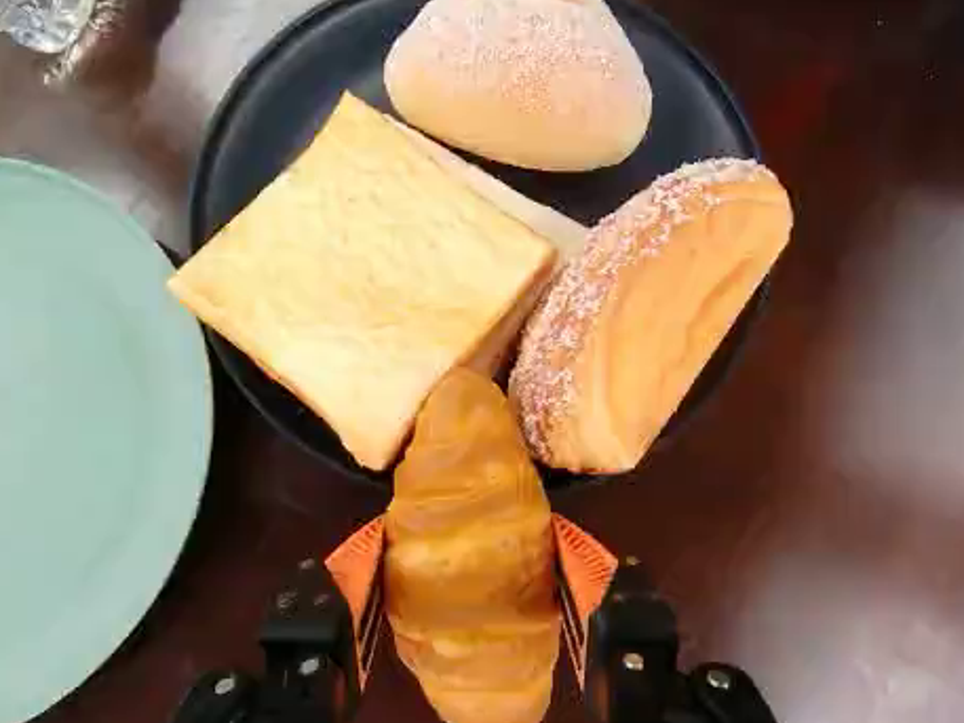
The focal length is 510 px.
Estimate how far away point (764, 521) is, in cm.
21.8
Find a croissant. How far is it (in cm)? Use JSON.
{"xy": [473, 587], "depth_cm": 15.2}
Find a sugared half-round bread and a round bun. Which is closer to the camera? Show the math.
Sugared half-round bread: at (650, 313), depth ≈ 17.2 cm
Round bun: at (519, 70), depth ≈ 19.3 cm
Compare the depths: 17.2 < 19.3
Closer to the camera: sugared half-round bread
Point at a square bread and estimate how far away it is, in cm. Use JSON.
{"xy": [355, 270], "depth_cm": 19.6}
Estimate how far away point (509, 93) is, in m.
0.198
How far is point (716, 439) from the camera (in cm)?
22.3
